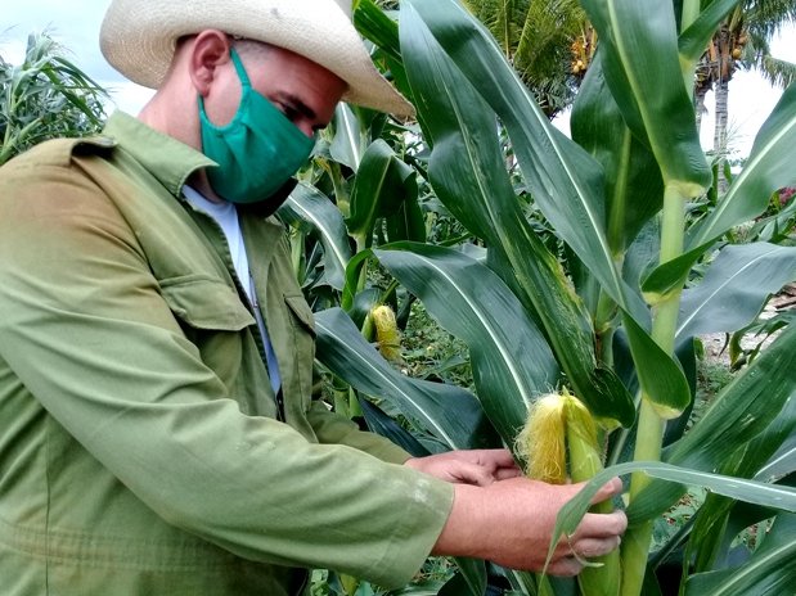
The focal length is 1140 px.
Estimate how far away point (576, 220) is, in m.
1.09
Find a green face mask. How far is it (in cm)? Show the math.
Position in the image: (252, 147)
Endpoints: (233, 49), (255, 202)
Size in the image = sqrt((255 - 233)^2 + (202 - 49)^2) = 155 px
Physical size: about 16.5 cm
Depth = focal length * physical size / size in the image = 1140 * 16.5 / 155 = 121.4 cm
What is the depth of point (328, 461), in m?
0.99
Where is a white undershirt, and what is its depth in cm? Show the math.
Position in the image: (239, 263)
Endpoints: (188, 186), (280, 384)
Size in the image = sqrt((280 - 188)^2 + (384 - 186)^2) = 218 px
Physical size: about 24.3 cm
Depth = focal length * physical size / size in the image = 1140 * 24.3 / 218 = 127.1 cm
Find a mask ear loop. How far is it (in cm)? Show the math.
Position in the image: (243, 86)
Endpoints: (210, 126), (242, 62)
Size in the image = sqrt((242 - 210)^2 + (126 - 62)^2) = 72 px
Physical size: about 7.4 cm
Depth = focal length * physical size / size in the image = 1140 * 7.4 / 72 = 117.2 cm
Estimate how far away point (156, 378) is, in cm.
96.1
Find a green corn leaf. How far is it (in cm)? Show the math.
Position in the image: (502, 215)
Endpoints: (401, 10), (625, 423)
Size in the image = sqrt((625 - 401)^2 + (423 - 10)^2) = 470 px
Physical size: about 45.3 cm
Depth = focal length * physical size / size in the image = 1140 * 45.3 / 470 = 109.9 cm
